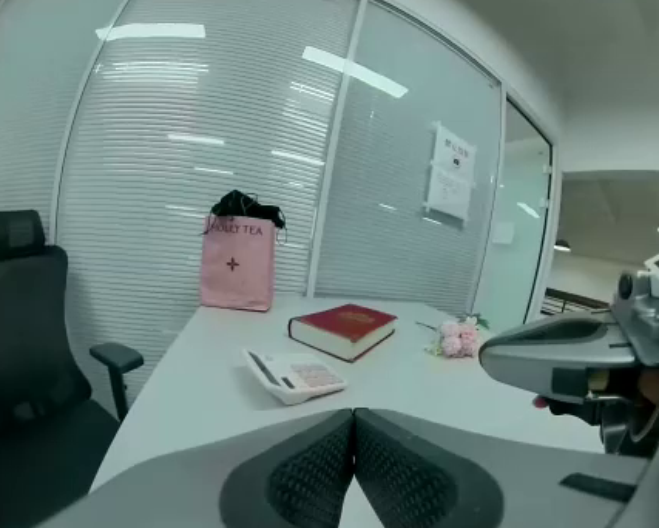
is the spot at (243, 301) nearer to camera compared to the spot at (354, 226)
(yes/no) yes
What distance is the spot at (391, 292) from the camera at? Looks like 116.4 cm.
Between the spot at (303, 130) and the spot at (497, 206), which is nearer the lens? The spot at (303, 130) is closer.
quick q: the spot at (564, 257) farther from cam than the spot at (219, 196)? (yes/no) yes
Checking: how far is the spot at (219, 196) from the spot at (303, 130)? Roughly 43.5 cm in a straight line.
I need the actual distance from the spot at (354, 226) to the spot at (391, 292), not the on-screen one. approx 39.2 cm
